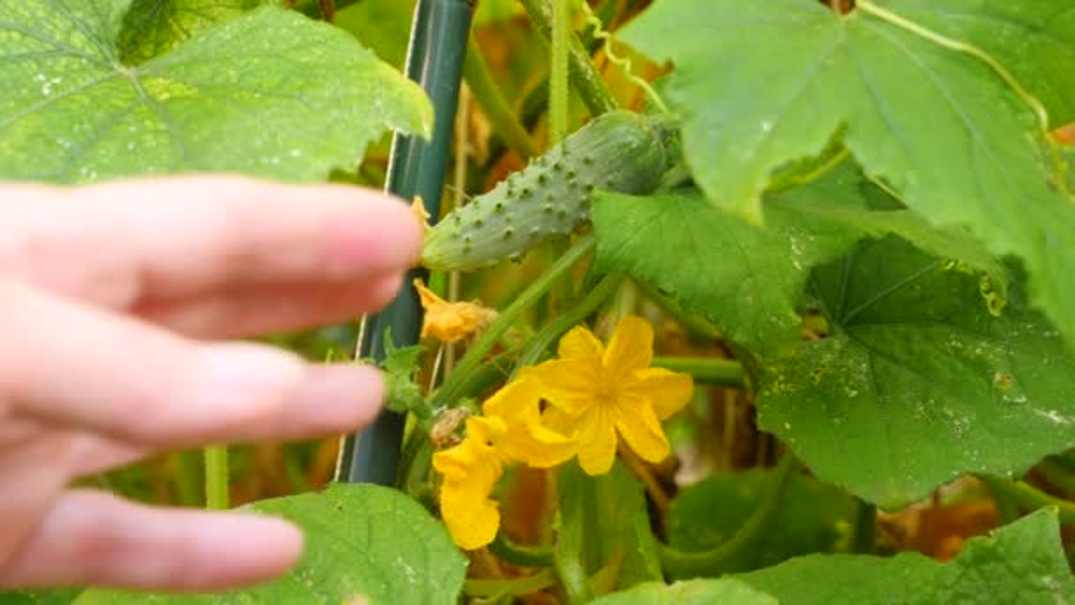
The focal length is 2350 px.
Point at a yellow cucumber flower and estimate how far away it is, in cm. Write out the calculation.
Position in the image: (490, 460)
Opposite edges: (449, 531), (538, 390)
Span in the image = sqrt((538 - 449)**2 + (531 - 390)**2) = 167 px
True span ~ 4.1 cm
Distance = focal length * true span / span in the image = 2350 * 4.1 / 167 = 57.7 cm
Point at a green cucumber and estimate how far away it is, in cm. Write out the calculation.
Position in the image: (552, 191)
Opposite edges: (423, 264), (669, 126)
Span in the image = sqrt((669 - 423)**2 + (264 - 126)**2) = 282 px
True span ~ 7.0 cm
Distance = focal length * true span / span in the image = 2350 * 7.0 / 282 = 58.3 cm
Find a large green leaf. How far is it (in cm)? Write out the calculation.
Position in the image: (762, 255)
Opposite edges: (600, 255), (978, 245)
Span in the image = sqrt((978 - 600)**2 + (255 - 245)**2) = 378 px
True span ~ 9.2 cm
Distance = focal length * true span / span in the image = 2350 * 9.2 / 378 = 57.2 cm
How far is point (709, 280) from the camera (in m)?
0.568
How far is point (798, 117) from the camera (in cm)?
49.0
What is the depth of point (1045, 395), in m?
0.615
